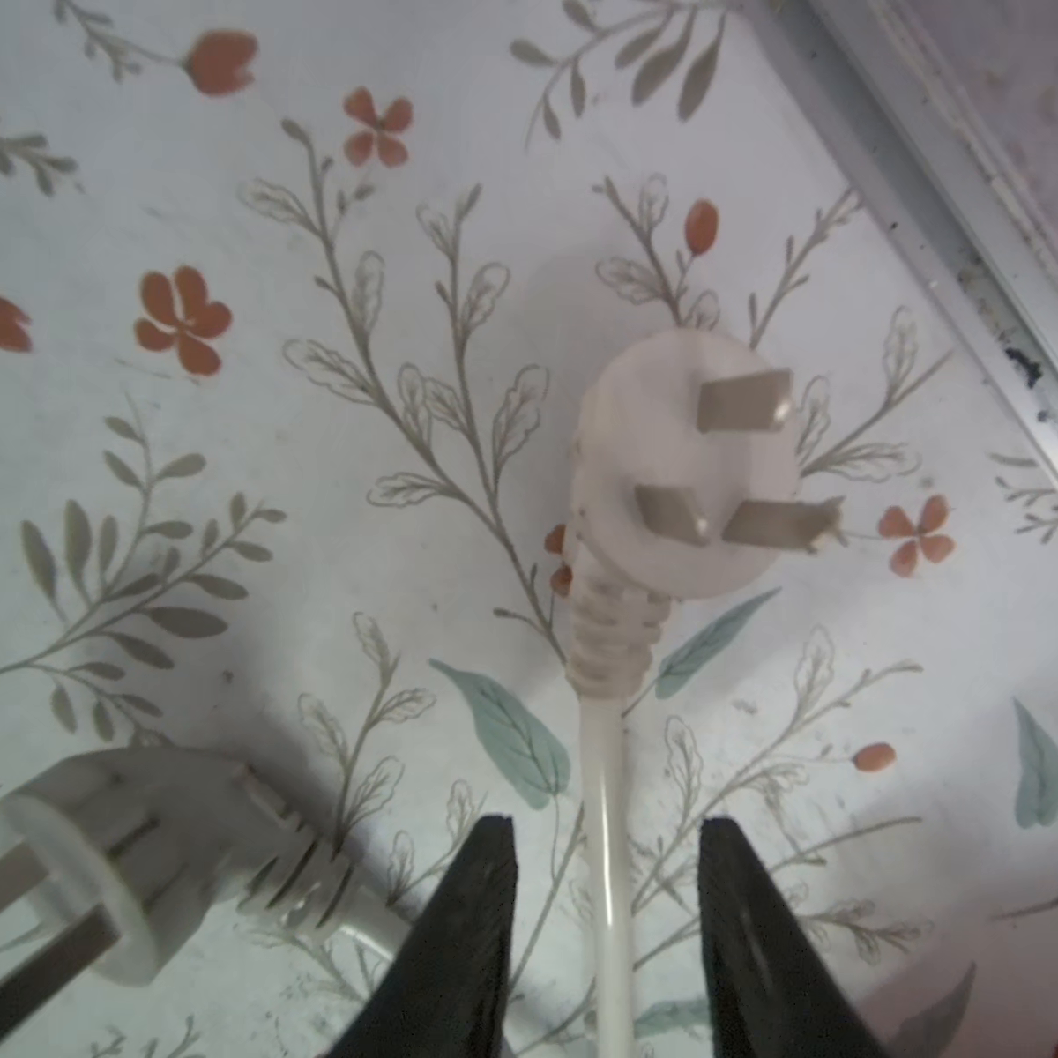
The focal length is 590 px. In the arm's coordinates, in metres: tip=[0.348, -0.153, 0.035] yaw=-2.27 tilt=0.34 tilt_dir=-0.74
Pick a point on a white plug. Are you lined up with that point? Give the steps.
White plug: at (133, 835)
Spot straight below the gripper: (607, 775)
Error right in the image: about -0.073 m
Error up in the image: about 0.005 m, ignoring height (the point only appears below the landing spot because of the viewpoint)
Image right, in the arm's axes = (cos(yaw), sin(yaw)) = (cos(-2.27), sin(-2.27)) = (-0.644, -0.765)
Image up, in the arm's axes = (-sin(yaw), cos(yaw)) = (0.765, -0.644)
Move = error right * image right + error up * image up = -0.073 * (-0.644, -0.765) + 0.005 * (0.765, -0.644) = (0.051, 0.053) m
Target = tip + move = (0.348, -0.153) + (0.051, 0.053) = (0.399, -0.100) m
Distance to move = sqrt(0.051^2 + 0.053^2) = 0.074 m
Lined up (within 0.02 m)? 0.074 >= 0.02, so no
